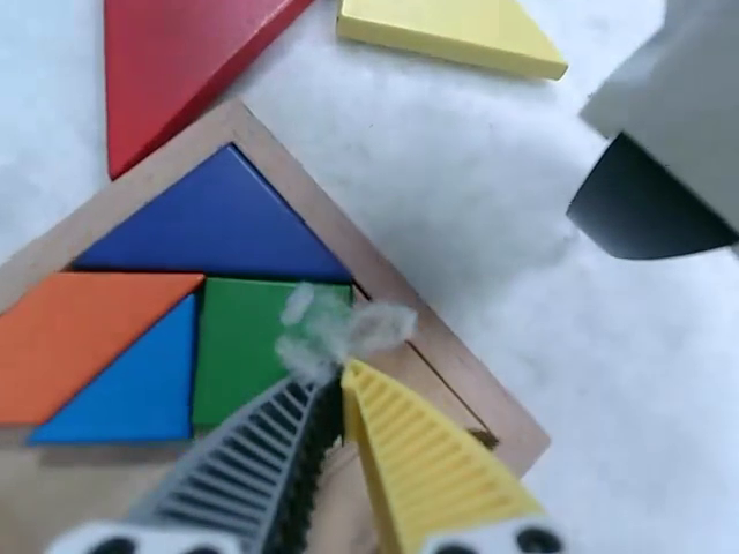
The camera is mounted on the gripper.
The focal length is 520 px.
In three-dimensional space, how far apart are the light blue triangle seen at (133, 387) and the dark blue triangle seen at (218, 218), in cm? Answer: 4.5 centimetres
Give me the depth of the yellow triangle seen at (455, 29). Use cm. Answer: 15.2 centimetres
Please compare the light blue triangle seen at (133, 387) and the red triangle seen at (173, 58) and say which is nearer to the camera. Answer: the light blue triangle
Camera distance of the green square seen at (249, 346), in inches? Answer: 4.9 inches
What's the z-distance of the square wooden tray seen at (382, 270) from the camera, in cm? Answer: 13.4 centimetres
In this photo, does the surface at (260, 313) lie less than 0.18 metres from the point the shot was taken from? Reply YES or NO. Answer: YES
